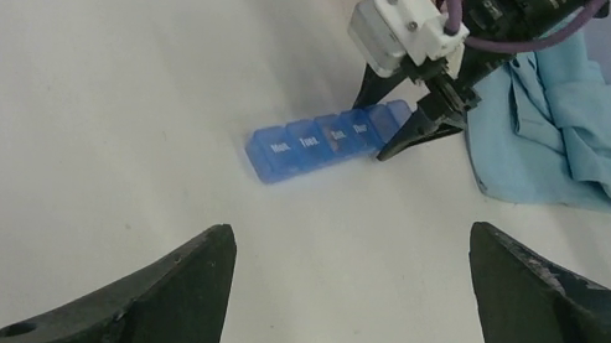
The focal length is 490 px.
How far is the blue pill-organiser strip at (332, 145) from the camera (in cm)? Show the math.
Real size ≈ 3.6 cm
Opposite edges: (324, 117), (337, 161)
Apparent size = √((337 - 324)² + (161 - 117)²) = 46 px
Depth = focal length · real size / apparent size = 490 · 3.6 / 46 = 38.3 cm
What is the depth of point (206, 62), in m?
0.374
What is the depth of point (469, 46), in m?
0.331
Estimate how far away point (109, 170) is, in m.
0.295
